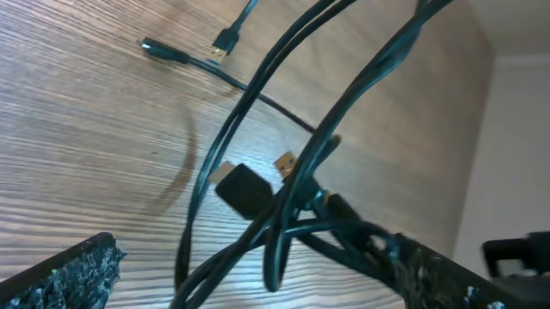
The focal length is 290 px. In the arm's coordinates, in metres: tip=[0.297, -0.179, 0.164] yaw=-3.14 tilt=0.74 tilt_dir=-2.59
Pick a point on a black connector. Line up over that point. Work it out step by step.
Black connector: at (227, 39)
Going straight down, the gripper lands at: (122, 170)
Gap right in the picture ≈ 0.096 m
Gap up in the picture ≈ 0.118 m
Picture right, in the arm's axes = (cos(yaw), sin(yaw)) = (cos(-3.14), sin(-3.14)) = (-1.000, -0.002)
Picture up, in the arm's axes = (-sin(yaw), cos(yaw)) = (0.002, -1.000)
Move = gap right × picture right + gap up × picture up = 0.096 × (-1.000, -0.002) + 0.118 × (0.002, -1.000) = (-0.096, -0.118) m
New position = tip + move = (0.297, -0.179) + (-0.096, -0.118) = (0.201, -0.297) m
Distance to move = √((-0.096)² + (-0.118)²) = 0.152 m
Lined up already (within 0.02 m)? 0.152 ≥ 0.02, so no
